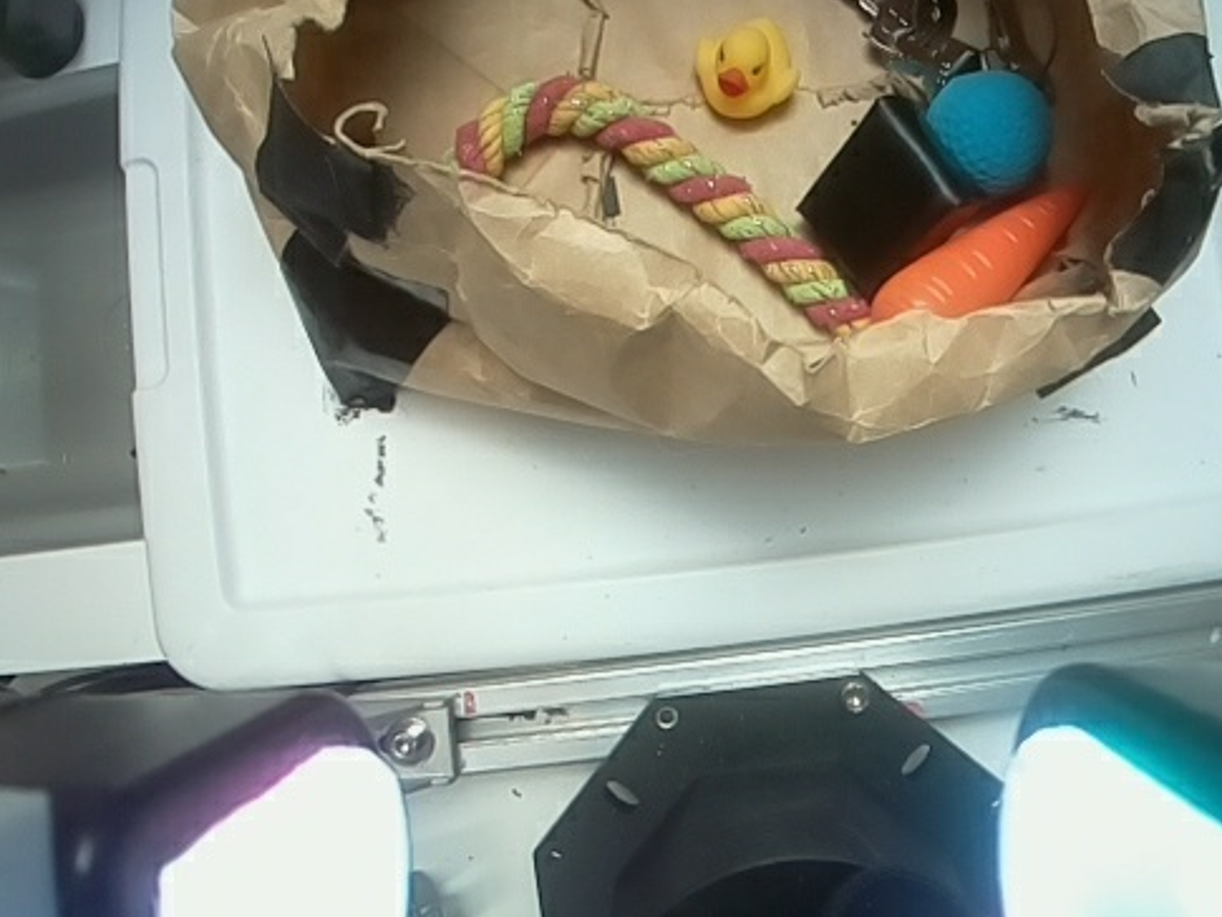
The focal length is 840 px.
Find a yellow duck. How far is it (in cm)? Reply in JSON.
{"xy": [749, 74], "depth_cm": 26.4}
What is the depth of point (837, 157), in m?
0.260
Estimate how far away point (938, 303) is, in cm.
25.0
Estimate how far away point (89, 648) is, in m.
0.288
